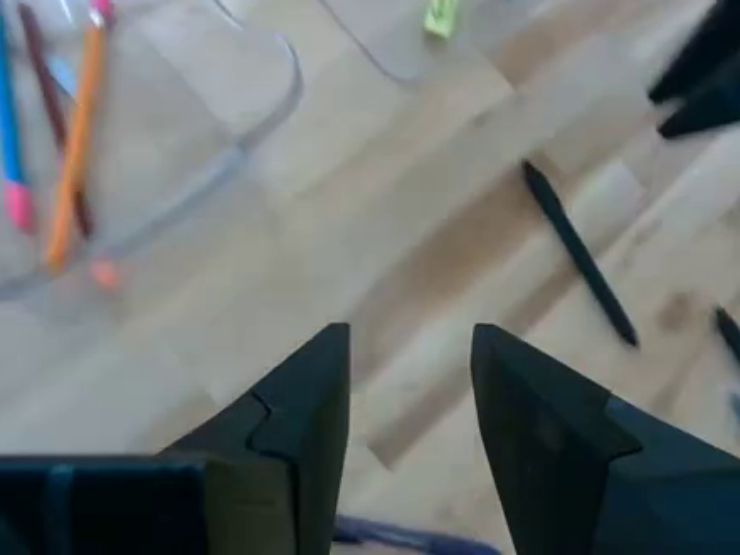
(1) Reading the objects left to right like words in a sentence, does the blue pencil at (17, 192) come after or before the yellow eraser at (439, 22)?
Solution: Before.
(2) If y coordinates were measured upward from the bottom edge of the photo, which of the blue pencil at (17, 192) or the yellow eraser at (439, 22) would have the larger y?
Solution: The yellow eraser.
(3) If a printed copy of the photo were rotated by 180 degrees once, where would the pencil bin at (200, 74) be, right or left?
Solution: Right.
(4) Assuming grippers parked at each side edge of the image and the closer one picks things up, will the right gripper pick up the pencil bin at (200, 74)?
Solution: No.
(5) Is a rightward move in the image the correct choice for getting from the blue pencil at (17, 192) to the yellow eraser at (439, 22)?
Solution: Yes.
